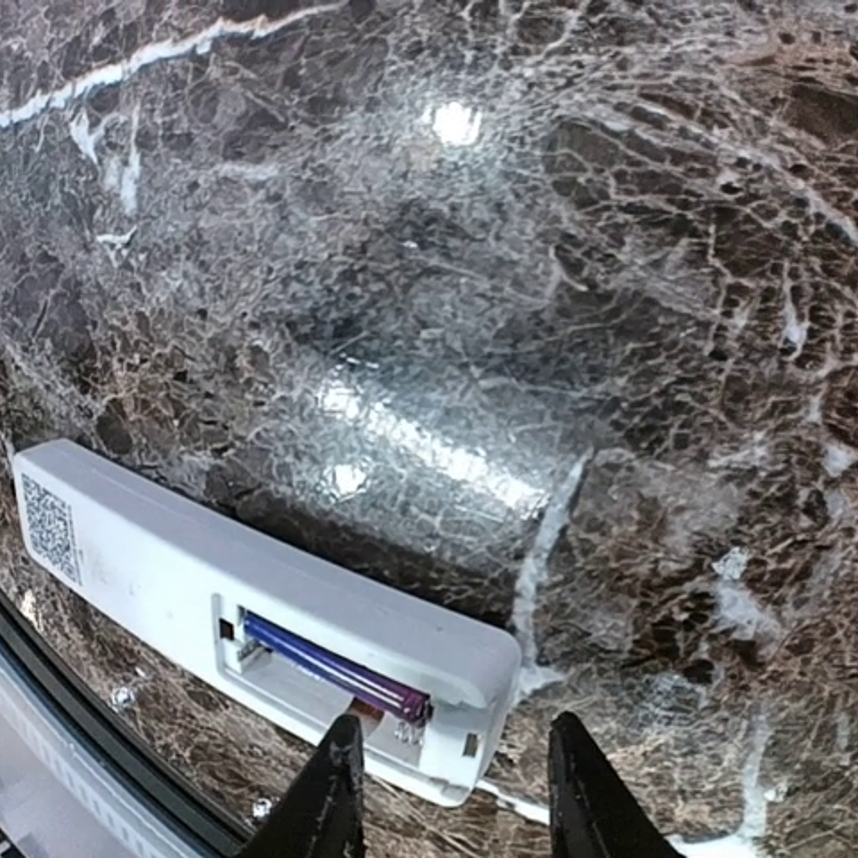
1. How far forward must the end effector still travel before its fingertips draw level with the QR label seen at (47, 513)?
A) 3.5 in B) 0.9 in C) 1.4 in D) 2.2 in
D
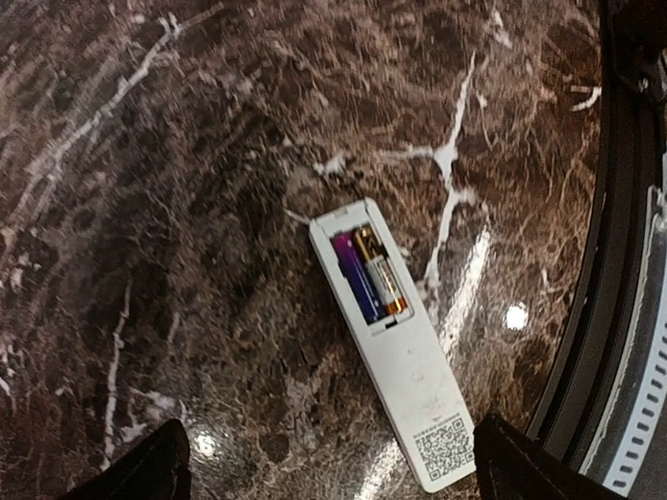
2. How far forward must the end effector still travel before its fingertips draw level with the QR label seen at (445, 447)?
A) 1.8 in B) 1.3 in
B
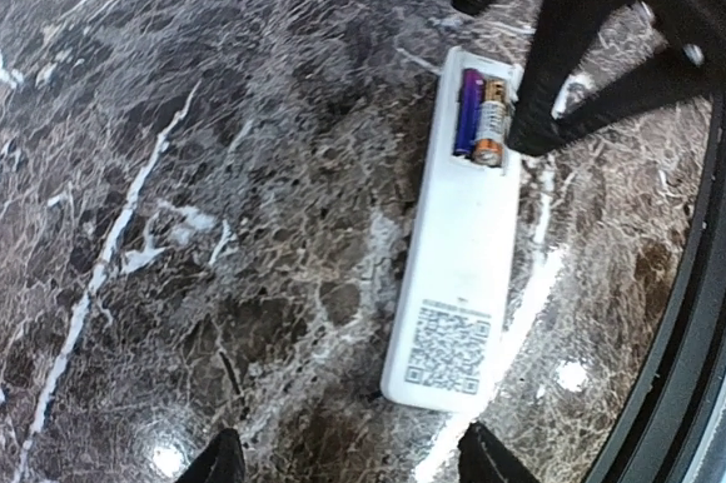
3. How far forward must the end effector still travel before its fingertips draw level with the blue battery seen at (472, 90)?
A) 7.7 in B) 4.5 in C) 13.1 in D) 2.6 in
B
